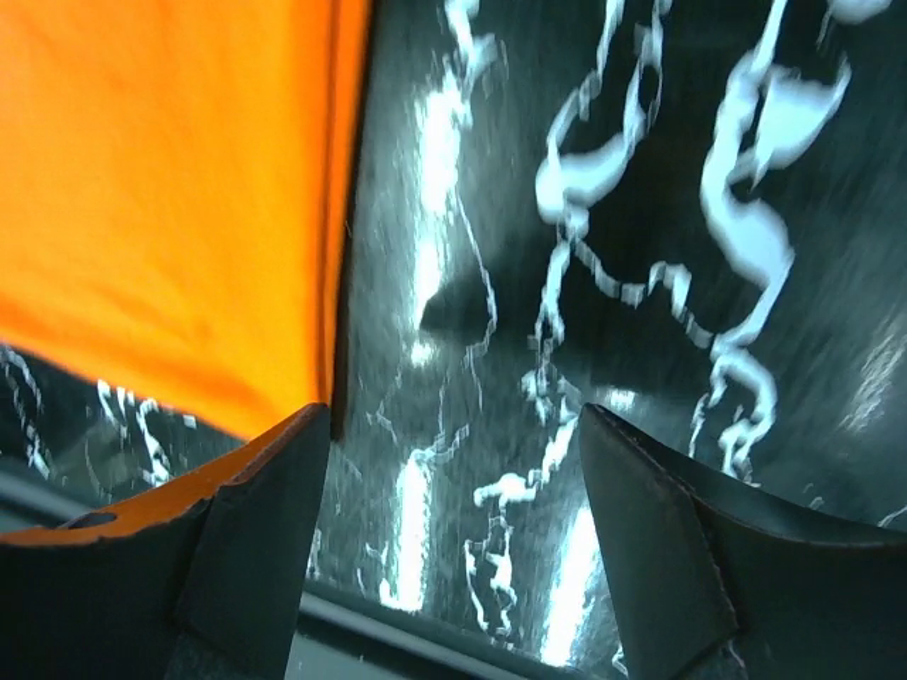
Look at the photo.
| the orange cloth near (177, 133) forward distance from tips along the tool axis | 2.8 in |
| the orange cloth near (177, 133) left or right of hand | left |
